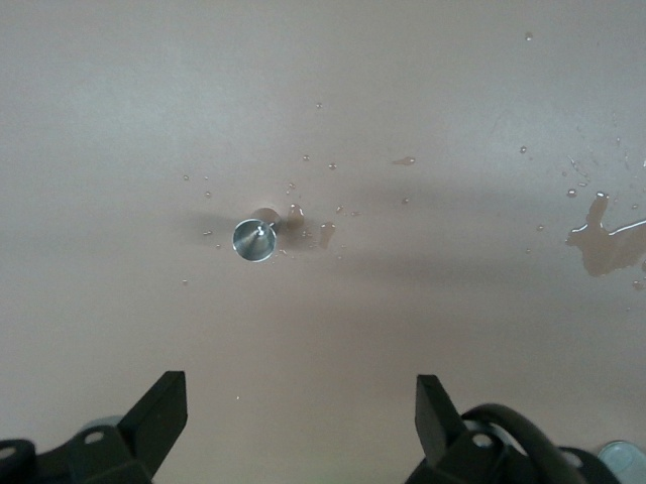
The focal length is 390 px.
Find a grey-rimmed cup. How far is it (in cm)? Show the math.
Pixel: (254, 239)
Opposite edges: (232, 239), (276, 239)
Apparent size = 276 - 232 = 44 px
True size ≈ 4.8 cm
Depth = focal length * true size / apparent size = 390 * 4.8 / 44 = 42.5 cm
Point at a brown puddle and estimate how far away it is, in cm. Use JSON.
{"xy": [606, 242], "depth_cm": 56.9}
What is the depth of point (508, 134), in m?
0.53
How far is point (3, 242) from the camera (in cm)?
53.6
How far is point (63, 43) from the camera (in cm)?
48.1
